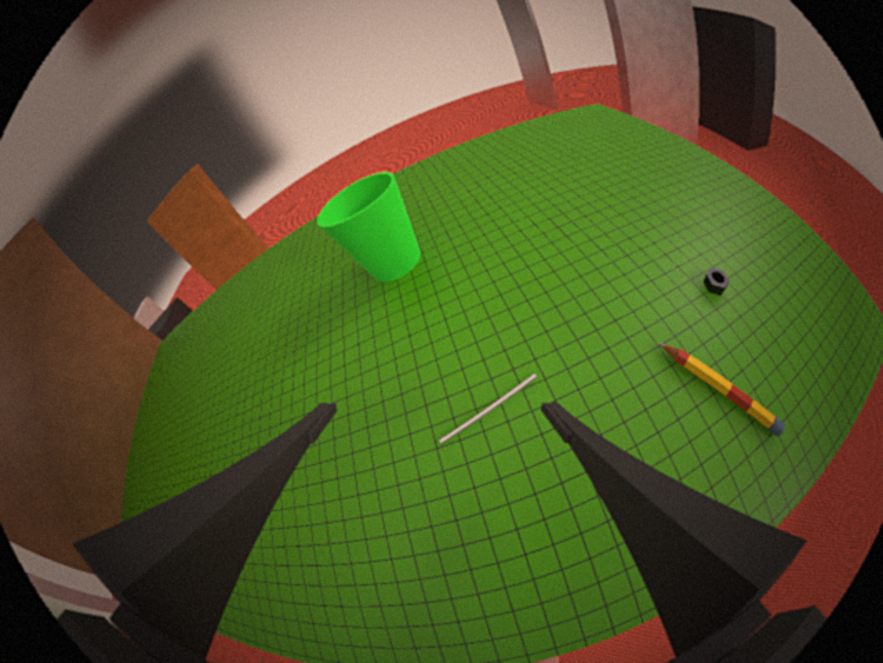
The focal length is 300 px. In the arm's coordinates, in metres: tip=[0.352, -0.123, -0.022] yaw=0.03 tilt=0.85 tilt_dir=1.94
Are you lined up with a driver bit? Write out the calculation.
Driver bit: at (489, 409)
Where the gripper would land if it went straight down: (476, 442)
Error right in the image ≈ 0.011 m
Error up in the image ≈ 0.020 m
Image right, in the arm's axes = (cos(yaw), sin(yaw)) = (cos(0.03), sin(0.03)) = (1.000, 0.030)
Image up, in the arm's axes = (-sin(yaw), cos(yaw)) = (-0.030, 1.000)
Move = error right * image right + error up * image up = 0.011 * (1.000, 0.030) + 0.020 * (-0.030, 1.000) = (0.010, 0.020) m
Target = tip + move = (0.352, -0.123) + (0.010, 0.020) = (0.362, -0.103) m
Length of the move = sqrt(0.010^2 + 0.020^2) = 0.022 m
Lined up (within 0.02 m)? 0.022 >= 0.02, so no
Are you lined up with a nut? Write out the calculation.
Nut: at (718, 276)
Where the gripper would land if it went straight down: (476, 442)
Error right in the image ≈ 0.213 m
Error up in the image ≈ 0.082 m
Image right, in the arm's axes = (cos(yaw), sin(yaw)) = (cos(0.03), sin(0.03)) = (1.000, 0.030)
Image up, in the arm's axes = (-sin(yaw), cos(yaw)) = (-0.030, 1.000)
Move = error right * image right + error up * image up = 0.213 * (1.000, 0.030) + 0.082 * (-0.030, 1.000) = (0.211, 0.088) m
Target = tip + move = (0.352, -0.123) + (0.211, 0.088) = (0.563, -0.035) m
Length of the move = sqrt(0.211^2 + 0.088^2) = 0.229 m
Lined up (within 0.02 m)? 0.229 >= 0.02, so no
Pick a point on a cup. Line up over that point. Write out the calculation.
Cup: at (373, 227)
Where the gripper would land if it went straight down: (476, 442)
Error right in the image ≈ -0.058 m
Error up in the image ≈ 0.161 m
Image right, in the arm's axes = (cos(yaw), sin(yaw)) = (cos(0.03), sin(0.03)) = (1.000, 0.030)
Image up, in the arm's axes = (-sin(yaw), cos(yaw)) = (-0.030, 1.000)
Move = error right * image right + error up * image up = -0.058 * (1.000, 0.030) + 0.161 * (-0.030, 1.000) = (-0.063, 0.159) m
Target = tip + move = (0.352, -0.123) + (-0.063, 0.159) = (0.289, 0.036) m
Length of the move = sqrt((-0.063)^2 + 0.159^2) = 0.171 m
Lined up already (within 0.02 m)? 0.171 >= 0.02, so no
